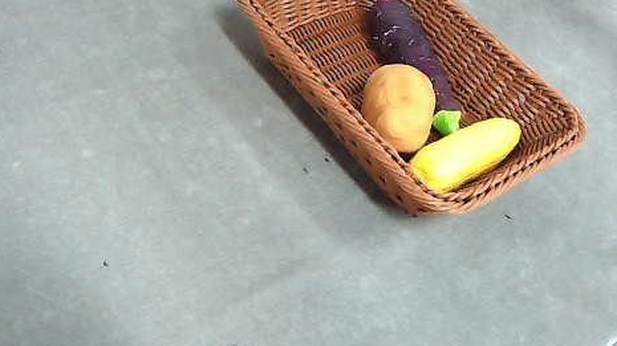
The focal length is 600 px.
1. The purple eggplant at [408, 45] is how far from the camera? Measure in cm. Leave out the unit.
54.9
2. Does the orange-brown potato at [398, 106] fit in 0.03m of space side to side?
no
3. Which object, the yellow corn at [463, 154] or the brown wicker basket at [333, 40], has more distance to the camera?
brown wicker basket
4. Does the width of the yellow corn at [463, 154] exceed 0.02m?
yes
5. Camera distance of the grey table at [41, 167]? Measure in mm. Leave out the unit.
478
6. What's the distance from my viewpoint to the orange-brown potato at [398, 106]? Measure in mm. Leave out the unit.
478
